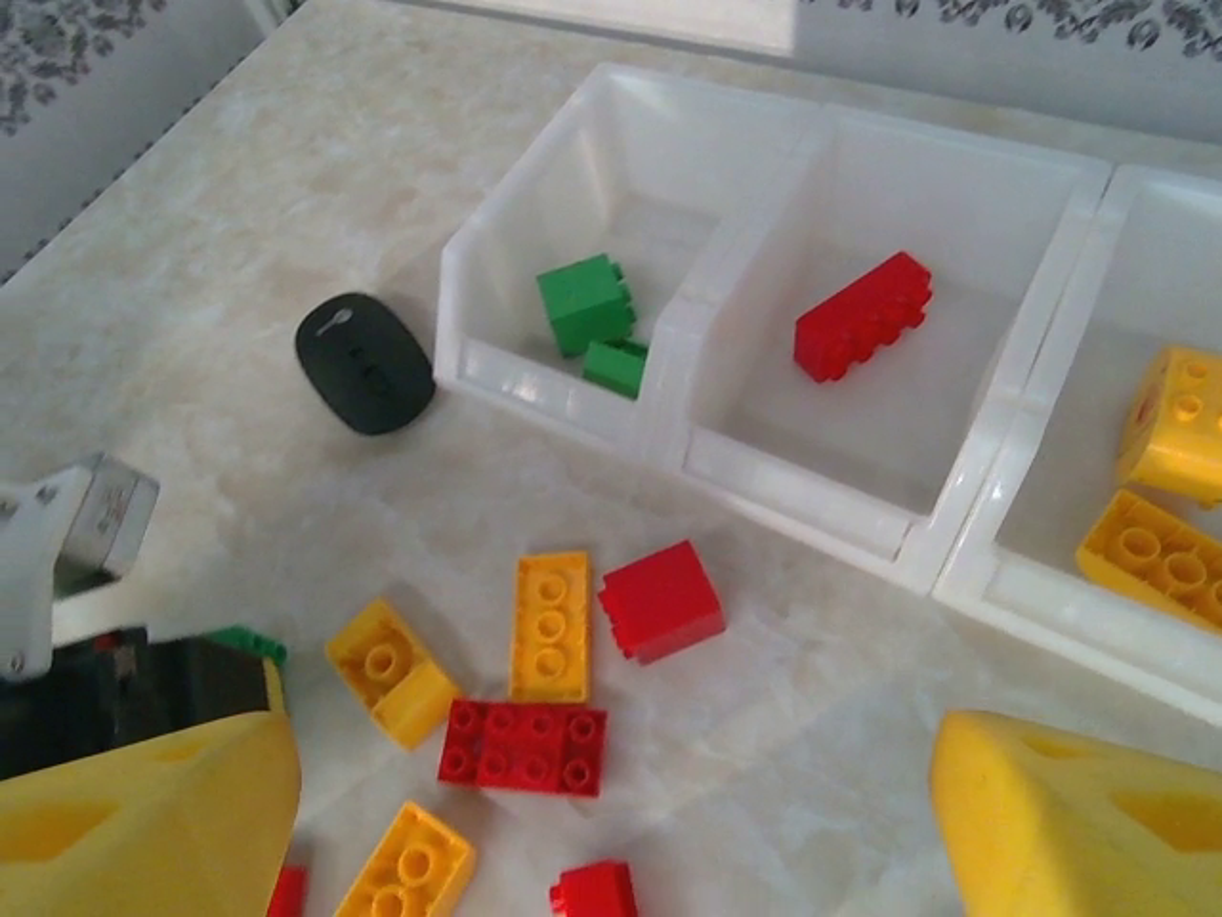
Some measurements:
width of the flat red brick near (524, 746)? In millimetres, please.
32 mm.
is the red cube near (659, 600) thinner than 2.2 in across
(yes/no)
Yes.
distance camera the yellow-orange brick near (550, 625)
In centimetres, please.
31.9 cm.
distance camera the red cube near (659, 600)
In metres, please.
0.291 m.
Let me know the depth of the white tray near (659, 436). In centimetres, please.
31.2 cm.
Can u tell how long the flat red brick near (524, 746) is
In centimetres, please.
6.4 cm.
